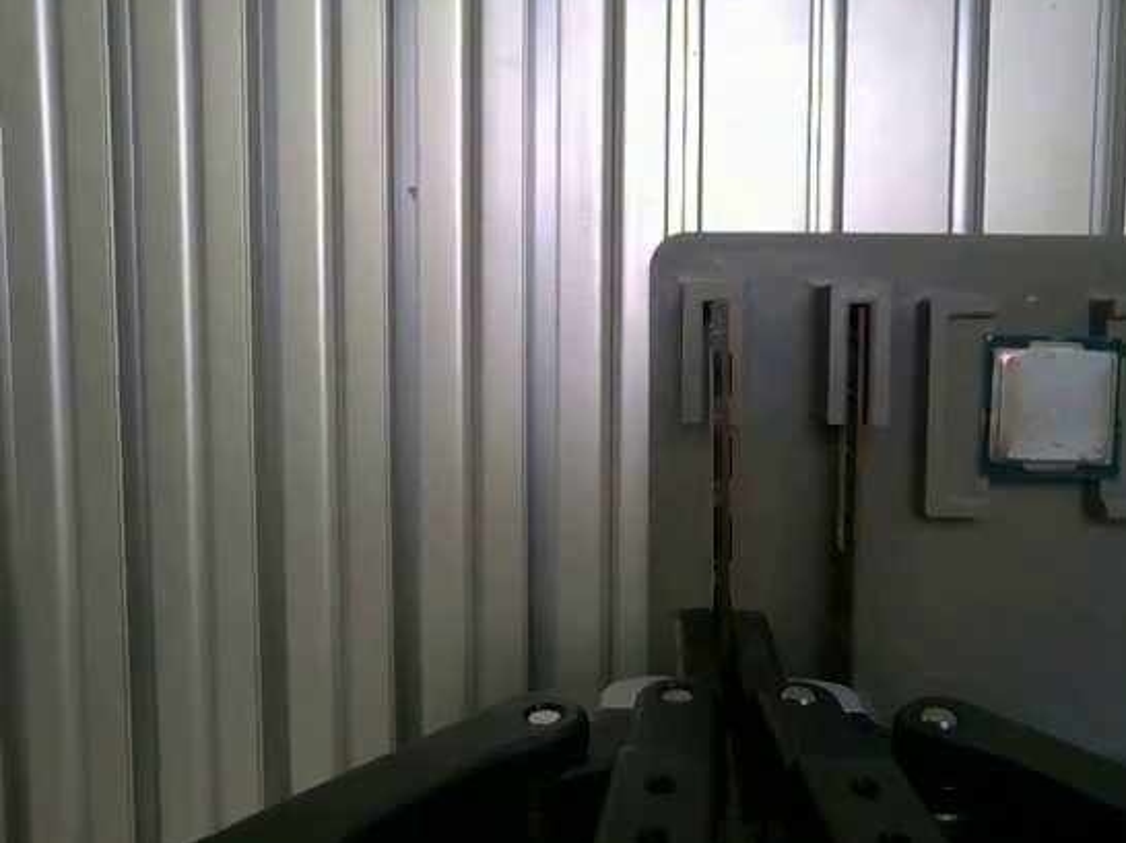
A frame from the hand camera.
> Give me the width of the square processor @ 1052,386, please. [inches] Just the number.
1.3
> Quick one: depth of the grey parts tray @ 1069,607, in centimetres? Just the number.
22.3
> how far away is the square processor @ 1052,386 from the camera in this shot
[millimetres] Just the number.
207
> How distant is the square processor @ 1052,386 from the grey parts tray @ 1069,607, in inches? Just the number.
2.5
